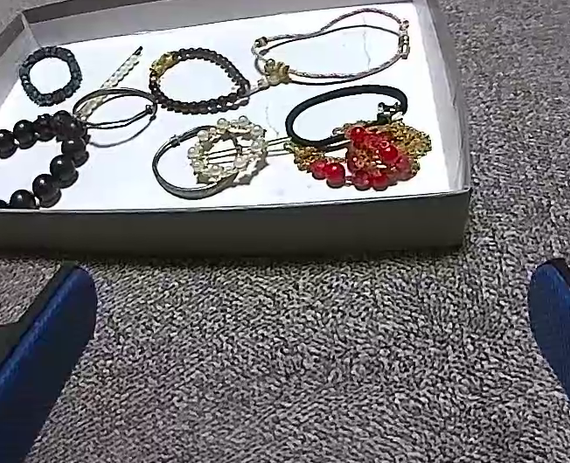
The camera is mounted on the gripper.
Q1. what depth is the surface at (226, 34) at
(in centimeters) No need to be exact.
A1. 33 cm.

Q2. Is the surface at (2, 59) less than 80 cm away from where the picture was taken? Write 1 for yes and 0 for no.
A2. 1

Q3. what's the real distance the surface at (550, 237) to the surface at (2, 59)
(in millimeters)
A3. 360 mm.

